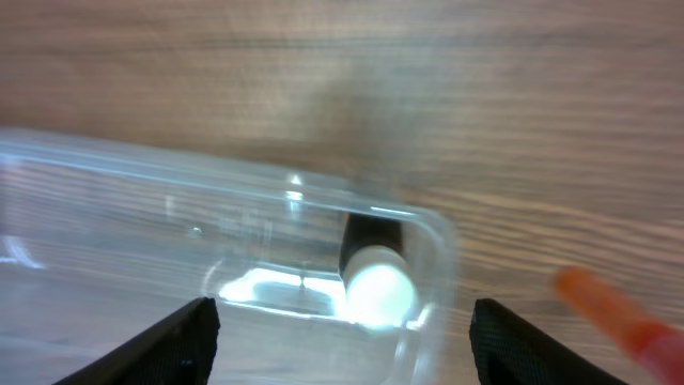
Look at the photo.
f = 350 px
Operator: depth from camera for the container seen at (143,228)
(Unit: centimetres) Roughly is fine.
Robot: 26 centimeters.
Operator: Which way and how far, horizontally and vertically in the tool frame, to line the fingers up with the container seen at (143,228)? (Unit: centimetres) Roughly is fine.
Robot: Left: 15 centimeters, then down: 6 centimeters.
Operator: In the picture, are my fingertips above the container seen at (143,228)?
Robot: No.
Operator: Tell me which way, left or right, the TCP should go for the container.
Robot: Left.
